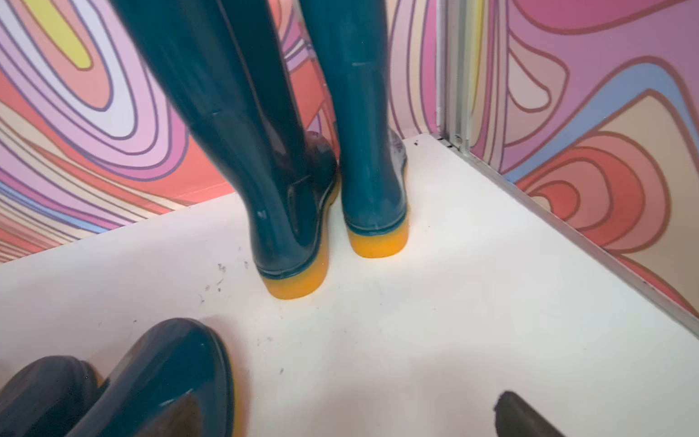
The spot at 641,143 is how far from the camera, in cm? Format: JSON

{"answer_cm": 24.5}

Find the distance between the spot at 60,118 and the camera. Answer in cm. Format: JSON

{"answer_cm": 38.9}

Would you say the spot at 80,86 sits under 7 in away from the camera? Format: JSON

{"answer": false}

